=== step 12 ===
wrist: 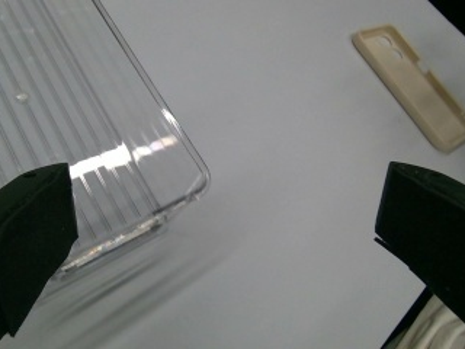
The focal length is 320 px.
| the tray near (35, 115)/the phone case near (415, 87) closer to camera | the tray |
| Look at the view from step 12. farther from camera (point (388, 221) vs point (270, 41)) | point (270, 41) |
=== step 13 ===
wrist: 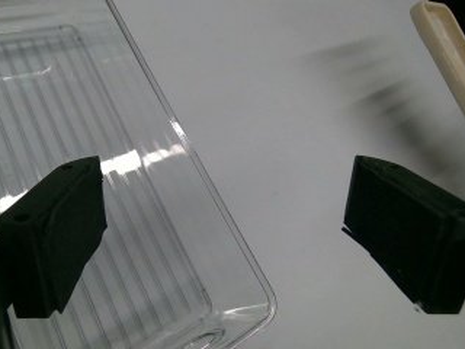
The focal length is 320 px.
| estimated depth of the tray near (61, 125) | 8.2 in |
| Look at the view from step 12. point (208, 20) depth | 12.0 in |
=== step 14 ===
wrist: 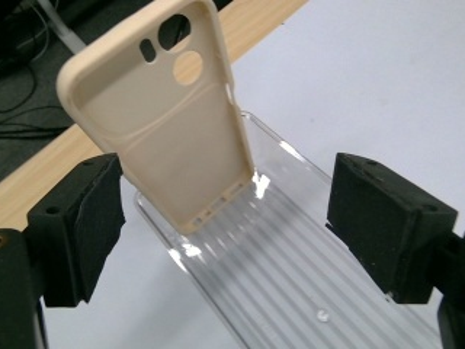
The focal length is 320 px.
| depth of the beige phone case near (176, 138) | 7.4 in |
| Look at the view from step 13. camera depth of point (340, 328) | 9.2 in |
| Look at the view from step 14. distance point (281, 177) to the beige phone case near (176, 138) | 4.5 in |
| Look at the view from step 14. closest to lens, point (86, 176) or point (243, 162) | point (86, 176) |
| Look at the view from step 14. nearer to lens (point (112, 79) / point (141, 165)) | point (112, 79) |
